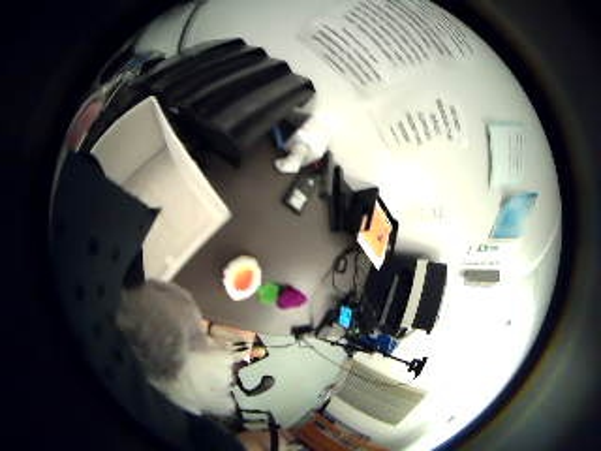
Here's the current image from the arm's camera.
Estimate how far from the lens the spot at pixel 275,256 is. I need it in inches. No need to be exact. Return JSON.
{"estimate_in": 18}
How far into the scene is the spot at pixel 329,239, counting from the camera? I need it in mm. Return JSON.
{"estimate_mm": 605}
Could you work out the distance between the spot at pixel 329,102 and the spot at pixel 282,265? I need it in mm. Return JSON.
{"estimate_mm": 571}
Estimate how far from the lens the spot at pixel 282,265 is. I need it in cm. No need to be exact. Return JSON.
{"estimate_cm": 47}
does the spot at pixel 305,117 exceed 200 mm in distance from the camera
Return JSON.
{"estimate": true}
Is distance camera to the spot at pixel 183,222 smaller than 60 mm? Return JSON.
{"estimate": false}
